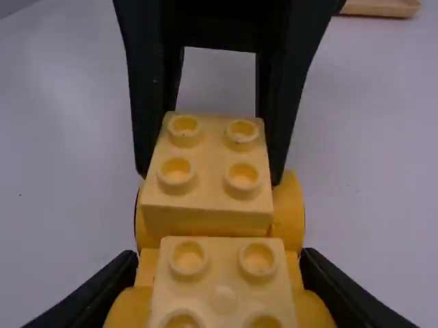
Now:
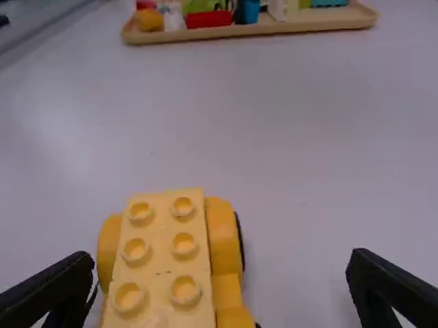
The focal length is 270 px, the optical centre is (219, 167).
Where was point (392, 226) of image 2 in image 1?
out of view
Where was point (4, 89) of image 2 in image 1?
[12, 29]
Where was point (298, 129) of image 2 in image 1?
[347, 107]
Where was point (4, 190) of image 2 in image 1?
[18, 138]
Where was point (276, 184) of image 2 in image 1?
[331, 162]
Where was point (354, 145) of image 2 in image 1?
[410, 130]
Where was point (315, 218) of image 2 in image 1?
[377, 202]
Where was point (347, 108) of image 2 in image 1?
[397, 91]
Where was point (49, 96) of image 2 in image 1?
[65, 43]
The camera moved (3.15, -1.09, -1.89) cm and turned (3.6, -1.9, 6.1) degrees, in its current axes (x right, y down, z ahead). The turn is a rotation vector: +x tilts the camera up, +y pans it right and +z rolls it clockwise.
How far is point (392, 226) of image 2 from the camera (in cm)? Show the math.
Same point in image 1: out of view, so can't triangulate
Estimated depth ≈ 13.8 cm
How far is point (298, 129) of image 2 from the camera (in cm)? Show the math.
Same point in image 1: (347, 107)
Lens distortion: small
Corrected for the turn = (347, 107) rotated by (-3.6, 1.9, -6.1) degrees = (350, 110)
Parallax in x = 350 − 298 = 52 px
Pixels from centre = 350 − 219 = 131 px
Depth = (focal length × move right − pixels from centre × move ahead) / parallax = (270 × 3.15 − 131 × (-1.89)) / 52 = (850.5 − (-247.59)) / 52 = 1098.09 / 52 = 21.1 cm
